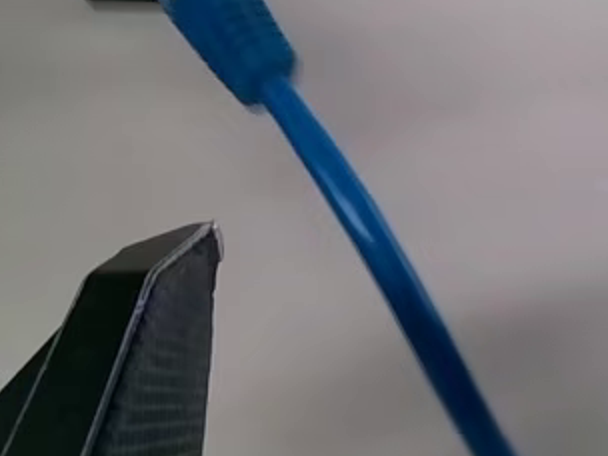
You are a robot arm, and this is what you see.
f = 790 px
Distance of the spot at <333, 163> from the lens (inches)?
3.9in
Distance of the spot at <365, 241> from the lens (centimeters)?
9.3cm
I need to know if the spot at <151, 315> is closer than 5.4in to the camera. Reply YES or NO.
YES
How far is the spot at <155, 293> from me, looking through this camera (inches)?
3.0in
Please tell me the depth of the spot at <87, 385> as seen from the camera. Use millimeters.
66mm
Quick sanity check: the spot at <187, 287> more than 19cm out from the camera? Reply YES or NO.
NO
